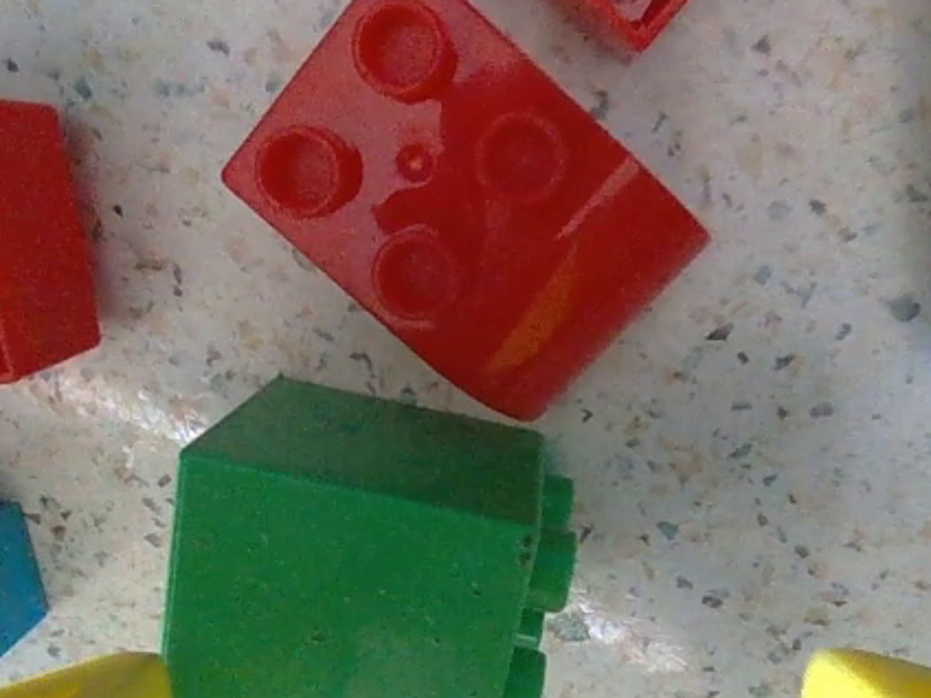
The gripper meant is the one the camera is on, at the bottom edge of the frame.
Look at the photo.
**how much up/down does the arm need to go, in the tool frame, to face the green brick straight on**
up by 1.3 centimeters

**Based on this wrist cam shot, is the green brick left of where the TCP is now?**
yes

